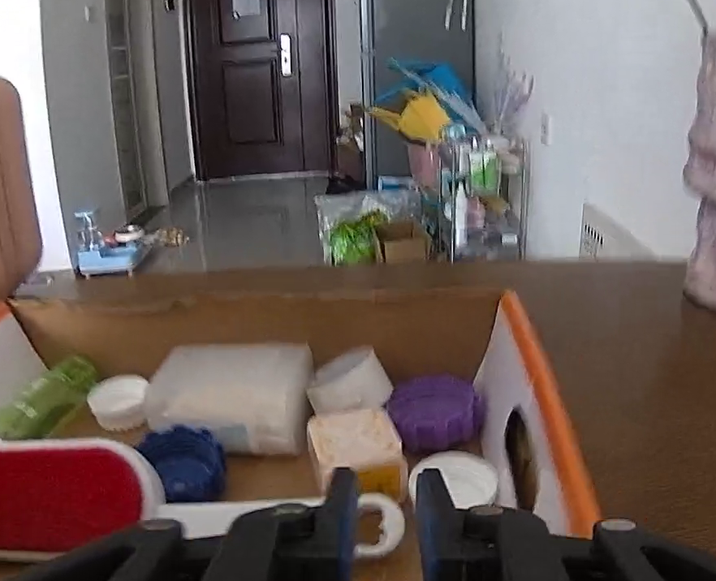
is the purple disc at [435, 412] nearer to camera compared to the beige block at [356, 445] No.
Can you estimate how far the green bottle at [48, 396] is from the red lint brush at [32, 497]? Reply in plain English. Approximately 0.111 m.
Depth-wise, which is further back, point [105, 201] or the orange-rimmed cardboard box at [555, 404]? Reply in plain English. Point [105, 201], I'd say.
